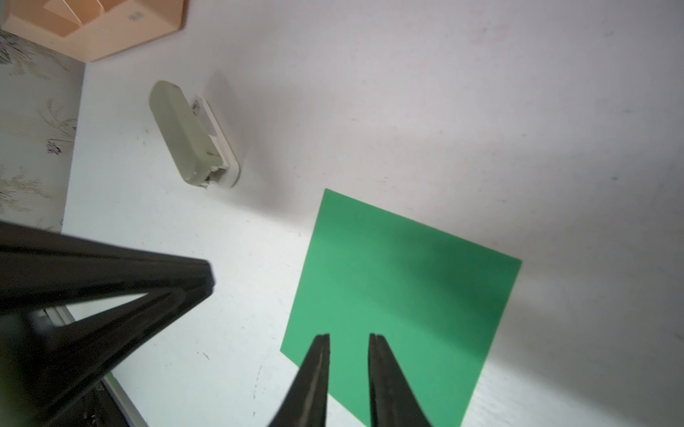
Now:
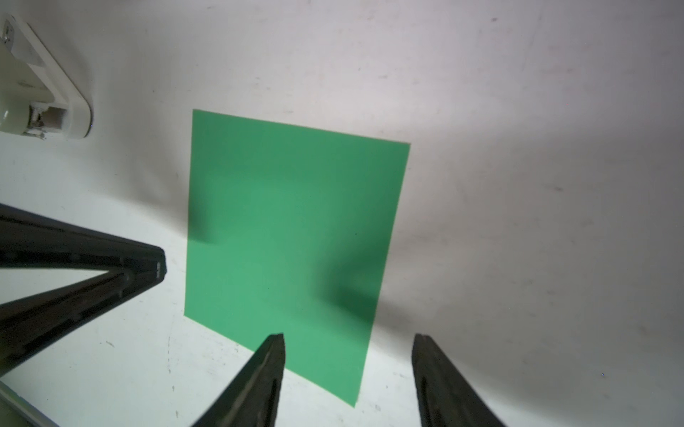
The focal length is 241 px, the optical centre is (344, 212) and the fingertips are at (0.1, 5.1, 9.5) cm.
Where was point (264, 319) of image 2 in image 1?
[355, 377]
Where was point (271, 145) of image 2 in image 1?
[389, 231]
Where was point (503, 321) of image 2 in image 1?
out of view
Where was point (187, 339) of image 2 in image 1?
[277, 373]
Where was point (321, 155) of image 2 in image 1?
[433, 250]
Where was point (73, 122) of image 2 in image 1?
[228, 178]
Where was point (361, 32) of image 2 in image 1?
[485, 163]
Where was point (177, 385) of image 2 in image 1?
[258, 412]
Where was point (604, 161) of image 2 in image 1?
out of view
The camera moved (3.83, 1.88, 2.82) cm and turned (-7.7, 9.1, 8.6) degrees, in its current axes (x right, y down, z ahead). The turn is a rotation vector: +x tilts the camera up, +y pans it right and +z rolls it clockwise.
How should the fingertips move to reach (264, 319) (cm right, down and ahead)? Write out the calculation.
In image 1: (355, 377)
Lens distortion: small
With the camera's turn undone = (355, 377) rotated by (7.7, -9.1, -8.6) degrees = (338, 333)
Parallax in x = 338 - 264 = 74 px
Pixels from centre = 338 - 344 = -6 px
Depth = (focal length * move right - pixels from centre * move ahead) / parallax = (241 * 3.83 - (-6) * 2.82) / 74 = (923.03 - (-16.92)) / 74 = 939.95 / 74 = 12.7 cm
Right of the camera ≈ -4.2 cm
Down from the camera ≈ 5.3 cm
Offset = (right, down, depth) - fingertips = (-4.2, 5.3, 12.7) - (0.1, 5.1, 9.5) = (-4.3, 0.2, 3.2) cm
Would closing now pinch that exact spot? no
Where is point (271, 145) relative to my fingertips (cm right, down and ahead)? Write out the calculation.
In image 1: (389, 231)
Lens distortion: small
With the camera's turn undone = (389, 231) rotated by (7.7, -9.1, -8.6) degrees = (350, 195)
Parallax in x = 350 - 271 = 79 px
Pixels from centre = 350 - 344 = 6 px
Depth = (focal length * move right - pixels from centre * move ahead) / parallax = (241 * 3.83 - 6 * 2.82) / 79 = (923.03 - 16.92) / 79 = 906.11 / 79 = 11.5 cm
Right of the camera ≈ -3.5 cm
Down from the camera ≈ -3.0 cm
Offset = (right, down, depth) - fingertips = (-3.5, -3.0, 11.5) - (0.1, 5.1, 9.5) = (-3.6, -8.1, 2.0) cm
Would closing now pinch that exact spot? no
